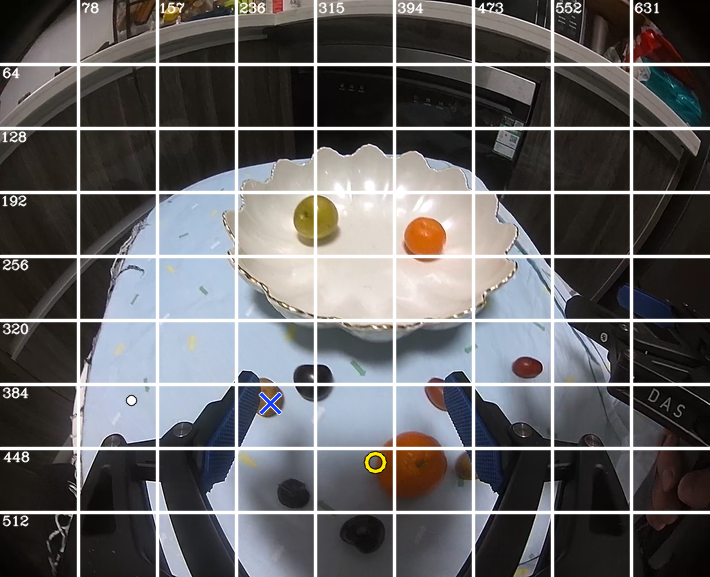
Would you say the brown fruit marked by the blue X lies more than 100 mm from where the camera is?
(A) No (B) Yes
B
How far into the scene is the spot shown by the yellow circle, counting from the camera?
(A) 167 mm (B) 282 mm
A
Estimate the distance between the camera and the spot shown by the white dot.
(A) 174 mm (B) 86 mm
A
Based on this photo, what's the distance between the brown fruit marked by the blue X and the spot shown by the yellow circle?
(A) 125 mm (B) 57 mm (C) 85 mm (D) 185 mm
C
